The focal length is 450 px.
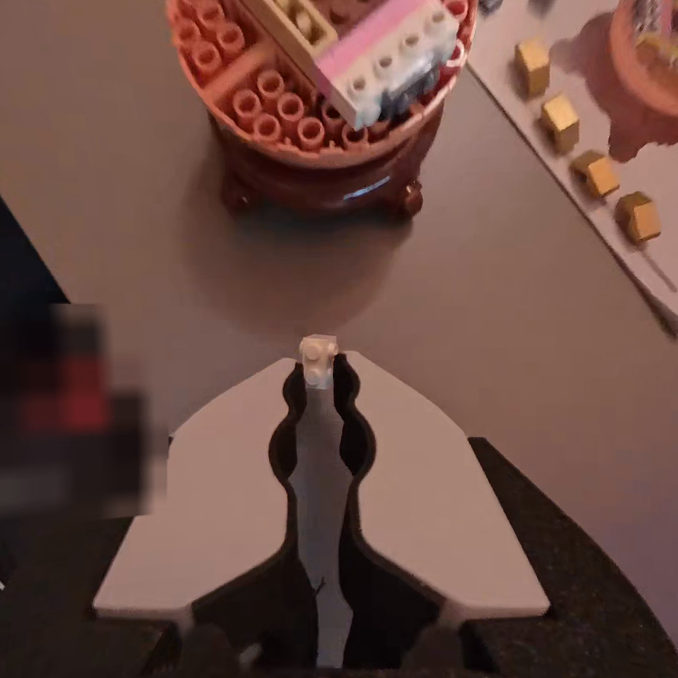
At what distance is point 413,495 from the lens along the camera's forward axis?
7.8 centimetres

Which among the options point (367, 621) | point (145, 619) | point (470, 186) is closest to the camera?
point (145, 619)

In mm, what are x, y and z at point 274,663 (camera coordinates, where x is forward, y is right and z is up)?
(151, -24, -122)

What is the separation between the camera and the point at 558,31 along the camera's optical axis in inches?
7.43

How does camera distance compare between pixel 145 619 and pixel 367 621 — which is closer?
pixel 145 619

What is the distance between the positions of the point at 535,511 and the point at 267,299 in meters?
0.123

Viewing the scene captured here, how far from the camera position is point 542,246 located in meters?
0.178

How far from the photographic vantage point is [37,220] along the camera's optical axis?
0.576 feet

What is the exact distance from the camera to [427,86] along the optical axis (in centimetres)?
12.0

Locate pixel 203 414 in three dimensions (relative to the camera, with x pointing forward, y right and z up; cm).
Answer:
(9.8, -3.0, -1.8)

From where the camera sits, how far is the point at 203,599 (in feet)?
0.193

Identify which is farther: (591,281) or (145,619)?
(591,281)

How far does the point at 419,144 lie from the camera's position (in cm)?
15.2

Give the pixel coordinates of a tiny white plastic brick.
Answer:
[319,360]

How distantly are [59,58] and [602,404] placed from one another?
24.4cm

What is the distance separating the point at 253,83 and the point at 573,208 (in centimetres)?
12.3

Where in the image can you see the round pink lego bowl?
[254,93]

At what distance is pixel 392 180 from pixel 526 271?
6.3 cm

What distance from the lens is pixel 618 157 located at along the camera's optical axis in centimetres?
18.3
